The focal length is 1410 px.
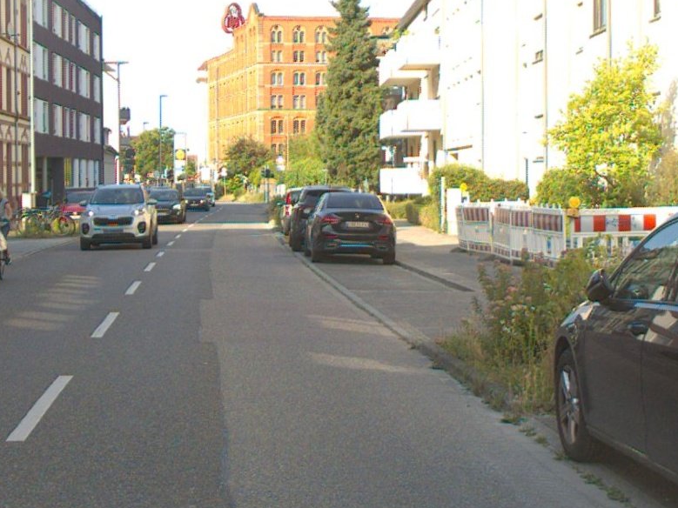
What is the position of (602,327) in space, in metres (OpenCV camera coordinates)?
(1.39, 0.37, 7.52)

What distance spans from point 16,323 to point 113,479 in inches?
363

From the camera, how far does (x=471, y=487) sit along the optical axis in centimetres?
740

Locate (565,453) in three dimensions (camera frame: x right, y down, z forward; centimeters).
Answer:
(131, 110, 830)

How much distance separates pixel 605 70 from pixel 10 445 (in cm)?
2620

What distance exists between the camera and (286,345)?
14.0 metres

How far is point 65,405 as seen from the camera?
390 inches

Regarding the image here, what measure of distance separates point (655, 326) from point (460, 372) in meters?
5.19

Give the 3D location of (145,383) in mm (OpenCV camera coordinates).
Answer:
(-1533, 976, 11145)

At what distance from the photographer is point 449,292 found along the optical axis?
20539 mm

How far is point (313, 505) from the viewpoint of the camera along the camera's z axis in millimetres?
6905

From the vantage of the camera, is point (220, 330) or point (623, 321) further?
point (220, 330)

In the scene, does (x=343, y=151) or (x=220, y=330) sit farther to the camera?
(x=343, y=151)

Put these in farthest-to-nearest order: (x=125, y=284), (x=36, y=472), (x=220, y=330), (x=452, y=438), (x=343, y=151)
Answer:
(x=343, y=151) > (x=125, y=284) > (x=220, y=330) > (x=452, y=438) > (x=36, y=472)

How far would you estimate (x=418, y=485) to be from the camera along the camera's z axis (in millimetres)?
7372

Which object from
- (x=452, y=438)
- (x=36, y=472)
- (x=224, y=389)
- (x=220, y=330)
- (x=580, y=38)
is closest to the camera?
(x=36, y=472)

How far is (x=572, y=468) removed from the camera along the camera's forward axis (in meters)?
8.06

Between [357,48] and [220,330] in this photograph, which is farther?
[357,48]

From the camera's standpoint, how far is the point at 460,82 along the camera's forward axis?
54.5 m

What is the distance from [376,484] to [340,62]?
234 feet

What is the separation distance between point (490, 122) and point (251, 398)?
38.9 meters

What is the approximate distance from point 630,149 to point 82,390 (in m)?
18.9

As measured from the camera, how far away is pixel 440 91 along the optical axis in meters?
61.2
